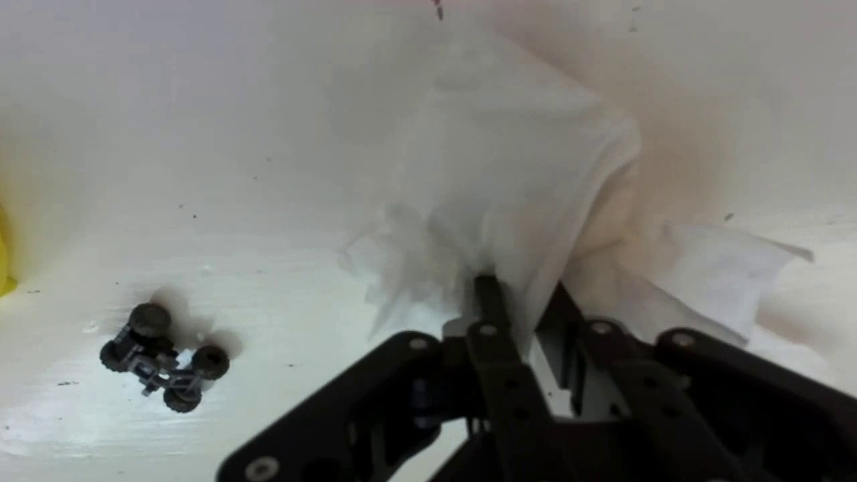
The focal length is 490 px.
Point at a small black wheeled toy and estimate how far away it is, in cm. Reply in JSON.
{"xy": [141, 353], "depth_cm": 17.3}
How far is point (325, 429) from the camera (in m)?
0.091
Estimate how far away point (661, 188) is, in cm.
16.9
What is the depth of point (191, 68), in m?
0.156
